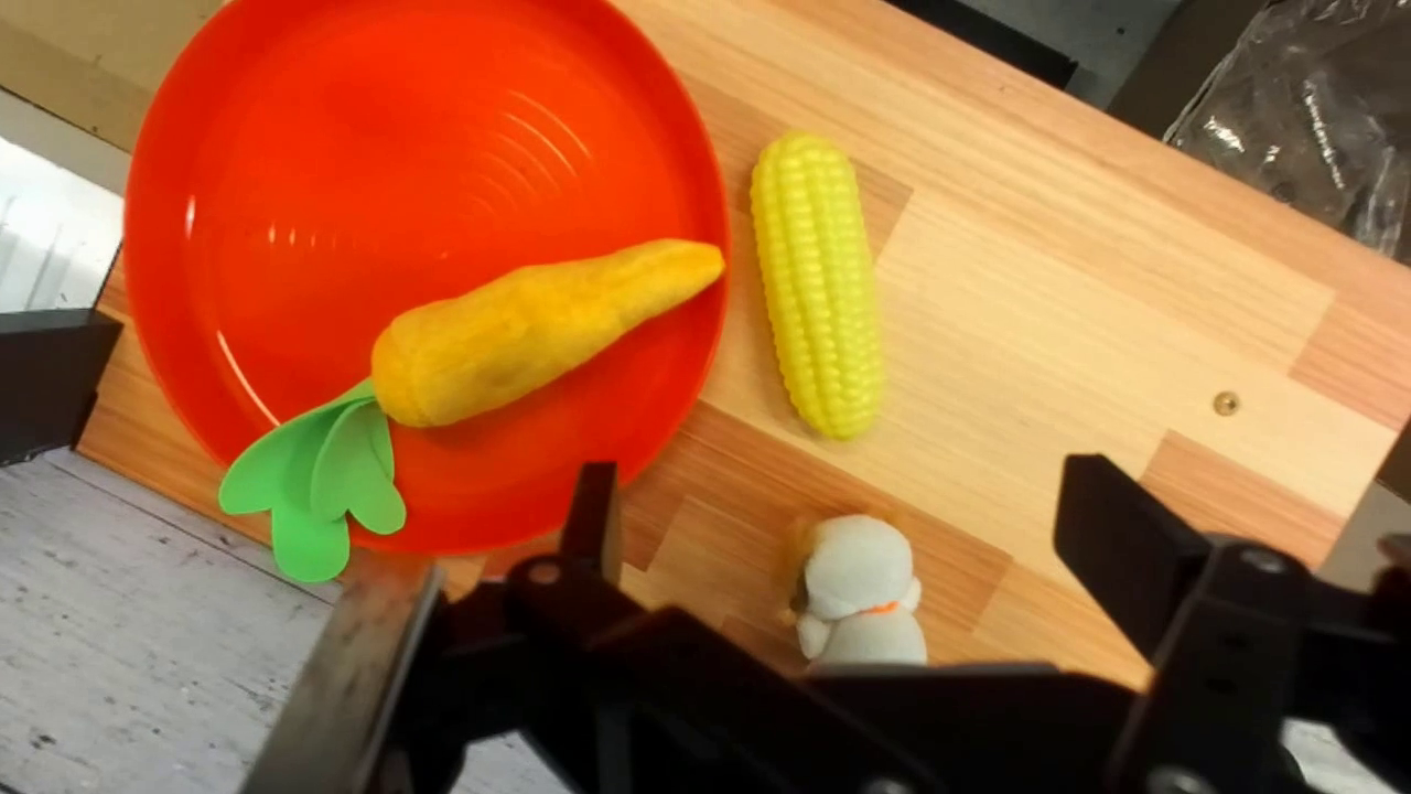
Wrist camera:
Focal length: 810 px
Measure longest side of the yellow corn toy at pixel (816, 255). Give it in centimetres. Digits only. 9
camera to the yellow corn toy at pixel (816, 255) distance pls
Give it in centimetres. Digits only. 23
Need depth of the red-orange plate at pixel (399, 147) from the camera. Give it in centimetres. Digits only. 26
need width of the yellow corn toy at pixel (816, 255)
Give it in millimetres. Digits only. 32
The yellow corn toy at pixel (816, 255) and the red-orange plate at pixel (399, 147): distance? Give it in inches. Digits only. 5
